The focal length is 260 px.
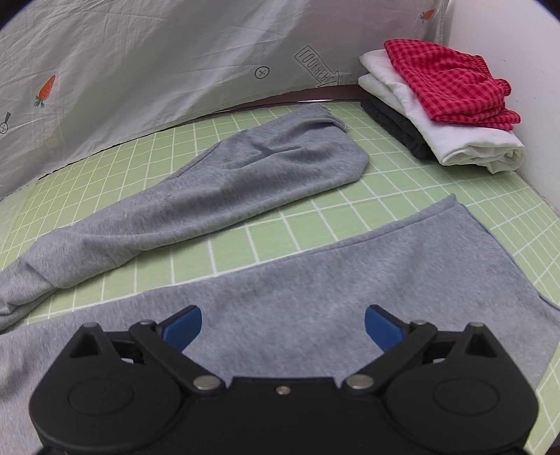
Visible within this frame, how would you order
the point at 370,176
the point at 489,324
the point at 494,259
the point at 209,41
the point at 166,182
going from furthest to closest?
the point at 209,41 > the point at 370,176 > the point at 166,182 > the point at 494,259 > the point at 489,324

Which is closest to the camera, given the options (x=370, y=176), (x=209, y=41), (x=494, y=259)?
(x=494, y=259)

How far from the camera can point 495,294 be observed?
0.19 metres

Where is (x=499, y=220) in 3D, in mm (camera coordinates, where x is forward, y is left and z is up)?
(267, -292, 32)

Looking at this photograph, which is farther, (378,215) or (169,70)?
(169,70)

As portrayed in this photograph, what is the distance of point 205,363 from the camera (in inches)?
6.39

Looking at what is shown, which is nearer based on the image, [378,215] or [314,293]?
[314,293]

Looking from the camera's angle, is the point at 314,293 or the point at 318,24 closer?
the point at 314,293

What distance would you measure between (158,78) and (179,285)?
0.41m

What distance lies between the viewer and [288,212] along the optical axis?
26.6 cm

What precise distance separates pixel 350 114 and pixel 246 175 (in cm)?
32.7

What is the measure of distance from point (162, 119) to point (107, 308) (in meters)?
0.39

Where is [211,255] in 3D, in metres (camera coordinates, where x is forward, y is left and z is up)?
(0.229, 0.066, -0.011)

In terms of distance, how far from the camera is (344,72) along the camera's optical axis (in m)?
0.47

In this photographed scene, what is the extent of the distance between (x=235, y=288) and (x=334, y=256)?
0.09m

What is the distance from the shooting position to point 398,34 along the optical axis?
399 millimetres

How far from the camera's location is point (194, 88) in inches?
15.74

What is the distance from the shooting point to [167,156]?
35.5 cm

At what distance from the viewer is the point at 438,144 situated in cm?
29.3

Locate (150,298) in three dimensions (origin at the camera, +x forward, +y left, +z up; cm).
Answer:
(18.6, 10.8, -4.4)

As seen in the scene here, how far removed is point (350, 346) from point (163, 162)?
1.136 ft

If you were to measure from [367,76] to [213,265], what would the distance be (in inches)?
18.94

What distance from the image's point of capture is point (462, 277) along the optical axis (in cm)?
20.8
